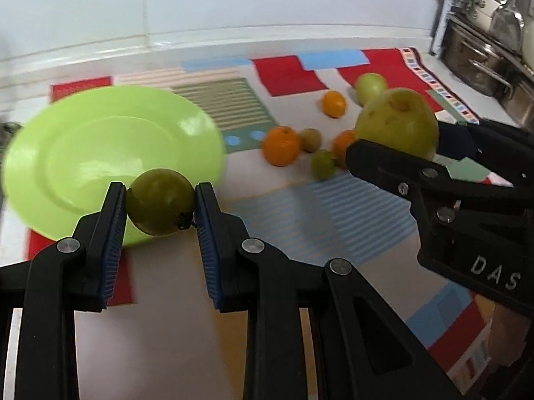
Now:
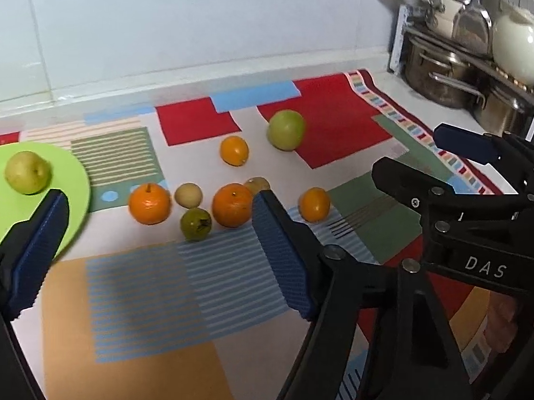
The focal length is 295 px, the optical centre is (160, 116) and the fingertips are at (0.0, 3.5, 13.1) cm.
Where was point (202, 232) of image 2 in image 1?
[332, 172]
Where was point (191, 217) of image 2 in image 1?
[325, 157]
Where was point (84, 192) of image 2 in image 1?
[215, 134]
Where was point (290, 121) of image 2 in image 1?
[377, 82]
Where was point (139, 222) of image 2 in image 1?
[271, 164]
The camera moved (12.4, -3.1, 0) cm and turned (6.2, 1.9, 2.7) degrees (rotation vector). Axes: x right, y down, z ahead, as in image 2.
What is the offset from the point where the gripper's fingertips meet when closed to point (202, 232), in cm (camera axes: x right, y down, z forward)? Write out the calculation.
Match in image 1: (332, 172)
Lens distortion: too large to triangulate
Depth by eye ~ 24.2 cm
Right of the camera ~ 3.7 cm
Down from the camera ~ 10.2 cm
Offset = (right, down, depth) - fingertips = (3.7, 10.2, 24.2) - (0.0, 3.5, 13.1) = (3.7, 6.7, 11.1) cm
Between the fingers? no
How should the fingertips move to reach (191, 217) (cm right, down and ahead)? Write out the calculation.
Match in image 1: (325, 157)
Lens distortion: too large to triangulate
Depth by eye ~ 24.7 cm
Right of the camera ~ 2.8 cm
Down from the camera ~ 8.9 cm
Offset = (right, down, depth) - fingertips = (2.8, 8.9, 24.7) - (0.0, 3.5, 13.1) = (2.8, 5.4, 11.6) cm
Between the fingers? no
